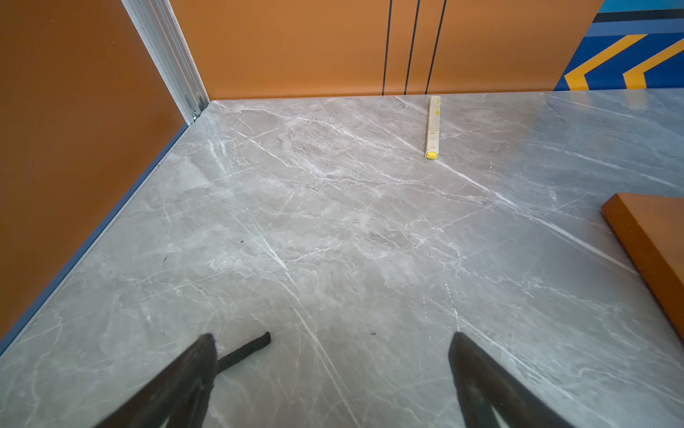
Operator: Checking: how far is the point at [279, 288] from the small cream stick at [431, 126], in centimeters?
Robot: about 25.4cm
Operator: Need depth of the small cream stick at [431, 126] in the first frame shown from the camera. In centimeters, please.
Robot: about 30.1cm
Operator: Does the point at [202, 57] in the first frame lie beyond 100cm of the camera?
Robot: nope
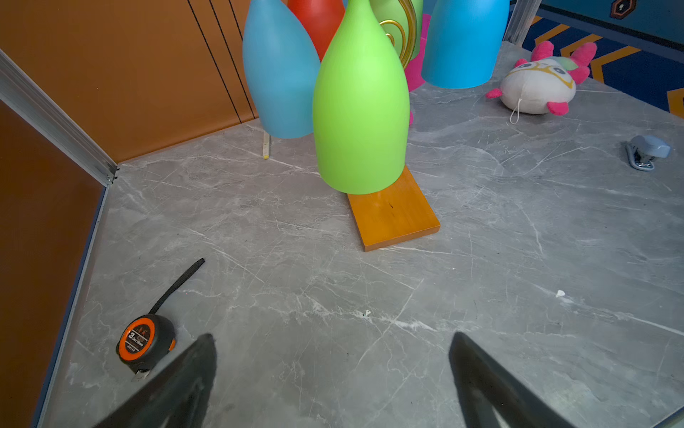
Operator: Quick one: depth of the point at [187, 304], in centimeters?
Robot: about 35.4cm
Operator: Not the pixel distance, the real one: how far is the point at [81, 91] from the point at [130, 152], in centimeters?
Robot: about 14.5cm
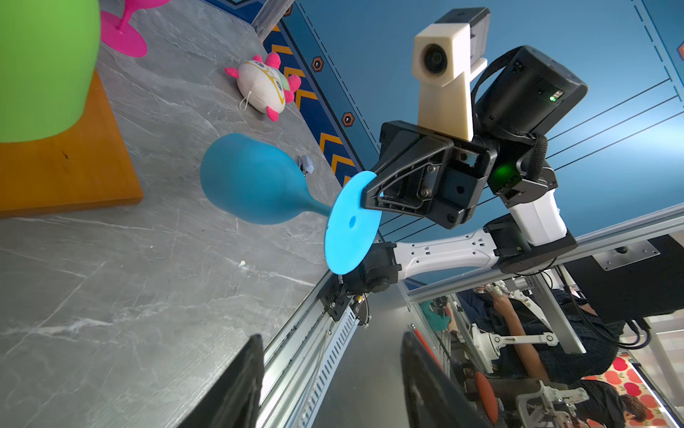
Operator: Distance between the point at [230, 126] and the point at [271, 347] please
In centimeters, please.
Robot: about 40.4cm
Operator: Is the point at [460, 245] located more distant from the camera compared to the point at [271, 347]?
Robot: yep
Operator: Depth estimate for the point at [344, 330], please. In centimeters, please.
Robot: about 52.5cm
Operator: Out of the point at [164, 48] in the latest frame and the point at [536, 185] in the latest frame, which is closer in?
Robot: the point at [536, 185] in the latest frame
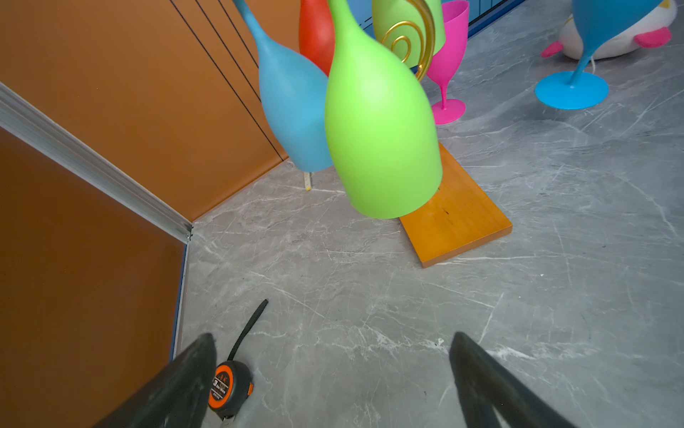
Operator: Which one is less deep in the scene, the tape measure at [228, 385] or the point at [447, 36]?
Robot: the tape measure at [228, 385]
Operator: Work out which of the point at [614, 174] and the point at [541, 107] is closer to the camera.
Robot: the point at [614, 174]
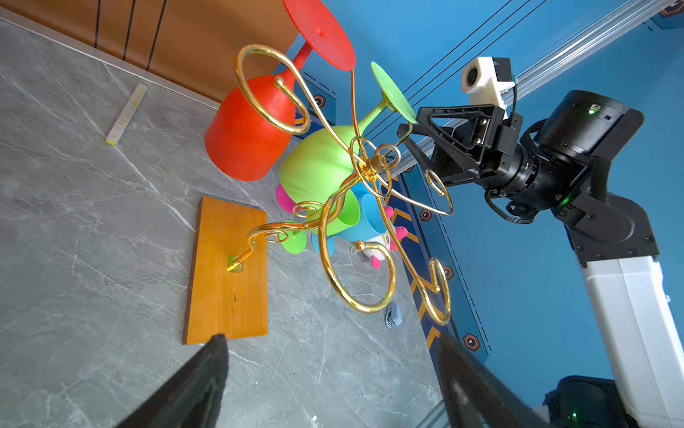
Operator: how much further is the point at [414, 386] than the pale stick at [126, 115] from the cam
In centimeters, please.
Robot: about 23.9cm
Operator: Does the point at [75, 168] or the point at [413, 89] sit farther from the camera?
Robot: the point at [413, 89]
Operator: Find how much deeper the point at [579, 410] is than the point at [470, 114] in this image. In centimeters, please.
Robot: about 5.0cm
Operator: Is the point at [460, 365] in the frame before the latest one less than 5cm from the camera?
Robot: nope
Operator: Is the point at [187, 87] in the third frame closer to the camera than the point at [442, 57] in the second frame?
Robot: nope
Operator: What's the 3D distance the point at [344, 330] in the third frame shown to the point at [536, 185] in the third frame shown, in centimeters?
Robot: about 42.6cm
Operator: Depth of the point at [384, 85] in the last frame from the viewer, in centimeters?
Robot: about 25.4cm
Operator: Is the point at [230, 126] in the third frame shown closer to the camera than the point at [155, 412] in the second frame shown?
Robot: nope
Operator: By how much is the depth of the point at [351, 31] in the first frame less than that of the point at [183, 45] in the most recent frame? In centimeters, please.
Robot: 8.9cm
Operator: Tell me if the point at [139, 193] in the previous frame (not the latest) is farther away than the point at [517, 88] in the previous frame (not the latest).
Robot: yep
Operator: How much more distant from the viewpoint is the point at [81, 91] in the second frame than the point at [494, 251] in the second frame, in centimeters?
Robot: about 13.8cm
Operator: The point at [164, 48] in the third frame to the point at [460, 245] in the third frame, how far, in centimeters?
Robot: about 67.4cm
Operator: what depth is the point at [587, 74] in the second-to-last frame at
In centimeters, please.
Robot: about 32.0cm
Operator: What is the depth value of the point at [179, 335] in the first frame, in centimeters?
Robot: about 17.0cm
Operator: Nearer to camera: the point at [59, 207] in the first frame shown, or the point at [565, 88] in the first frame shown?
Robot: the point at [59, 207] in the first frame shown
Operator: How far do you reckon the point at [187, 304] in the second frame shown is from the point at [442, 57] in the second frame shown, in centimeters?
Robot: about 45.2cm
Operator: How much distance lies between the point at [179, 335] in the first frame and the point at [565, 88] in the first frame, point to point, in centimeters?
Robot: about 59.8cm
